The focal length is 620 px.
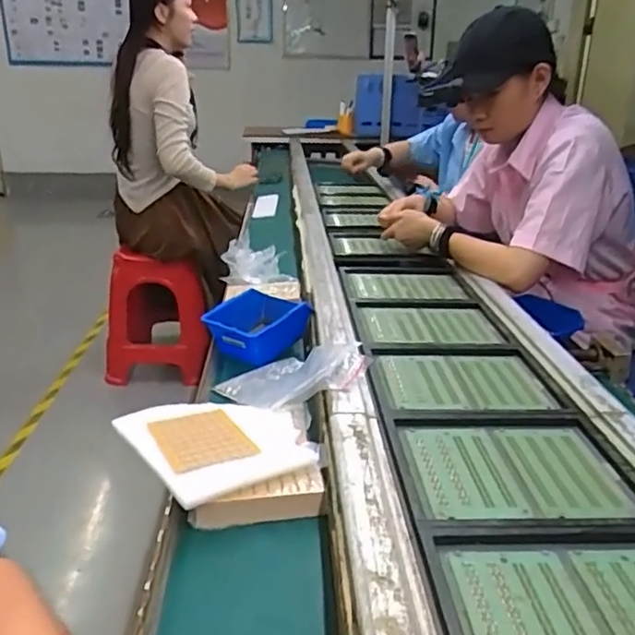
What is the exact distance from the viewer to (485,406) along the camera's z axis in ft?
2.239

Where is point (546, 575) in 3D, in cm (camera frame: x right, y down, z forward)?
(17.1, 19.2, 46.3)

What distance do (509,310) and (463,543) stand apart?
50.0 cm

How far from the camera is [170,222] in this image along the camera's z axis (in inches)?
77.62

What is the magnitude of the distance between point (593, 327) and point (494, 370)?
1.832 ft

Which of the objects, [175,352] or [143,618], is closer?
[143,618]

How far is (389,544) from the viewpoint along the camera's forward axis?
0.470 metres

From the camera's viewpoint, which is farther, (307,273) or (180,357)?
(180,357)

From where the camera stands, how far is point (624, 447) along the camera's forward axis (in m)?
0.605

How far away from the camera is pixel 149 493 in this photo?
5.898 ft

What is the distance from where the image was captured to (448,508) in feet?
1.726

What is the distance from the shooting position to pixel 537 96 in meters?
1.115

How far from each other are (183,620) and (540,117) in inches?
40.42

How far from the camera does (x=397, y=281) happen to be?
3.667ft

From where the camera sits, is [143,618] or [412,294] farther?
[412,294]

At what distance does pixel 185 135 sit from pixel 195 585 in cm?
150.6

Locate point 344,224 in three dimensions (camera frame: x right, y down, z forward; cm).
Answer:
(6.5, -22.0, 147.1)

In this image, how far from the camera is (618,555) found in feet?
1.578

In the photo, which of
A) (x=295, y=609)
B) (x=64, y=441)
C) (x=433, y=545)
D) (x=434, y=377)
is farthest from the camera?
(x=64, y=441)

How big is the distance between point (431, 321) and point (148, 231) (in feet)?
4.307

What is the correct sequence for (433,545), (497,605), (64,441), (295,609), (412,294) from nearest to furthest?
(497,605), (433,545), (295,609), (412,294), (64,441)

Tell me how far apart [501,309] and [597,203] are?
0.932 feet

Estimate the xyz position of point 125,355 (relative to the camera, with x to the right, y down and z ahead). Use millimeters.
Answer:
(-659, 131, 2126)
